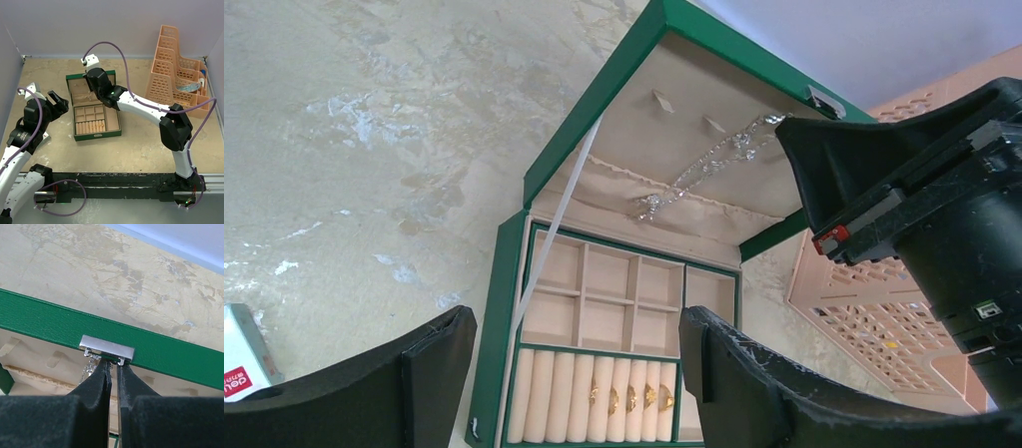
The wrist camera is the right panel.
the red label at [233, 381] left/right of gripper: Left
gripper lateral delta to the white ribbon at [577, 172]: 1cm left
the red label at [233, 381] offset from fingertips along pointing direction: 2cm
